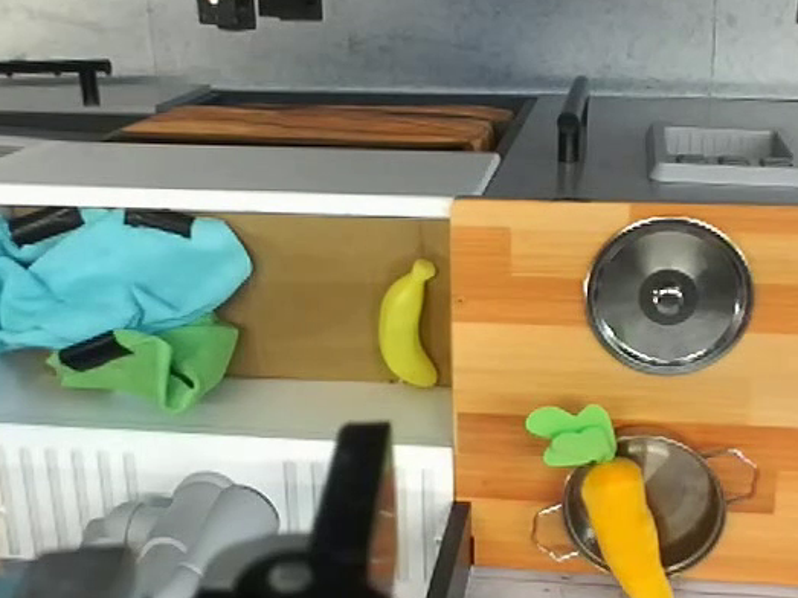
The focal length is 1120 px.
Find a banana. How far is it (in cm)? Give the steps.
Position in the image: (400, 308)
Endpoints: (406, 273), (408, 383)
Span in the image = sqrt((408 - 406)^2 + (383 - 273)^2) = 110 px
Physical span: about 7.8 cm
Distance from the camera = focal length * physical span / span in the image = 1120 * 7.8 / 110 = 79.4 cm
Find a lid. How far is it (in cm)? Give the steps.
Position in the image: (672, 275)
Endpoints: (586, 295), (751, 295)
Span in the image = 751 - 586 = 165 px
Physical span: about 9.4 cm
Distance from the camera = focal length * physical span / span in the image = 1120 * 9.4 / 165 = 63.8 cm
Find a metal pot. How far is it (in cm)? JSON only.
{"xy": [691, 504], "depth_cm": 68.1}
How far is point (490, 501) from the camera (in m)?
0.718
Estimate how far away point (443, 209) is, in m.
0.668
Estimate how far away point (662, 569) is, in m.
0.658
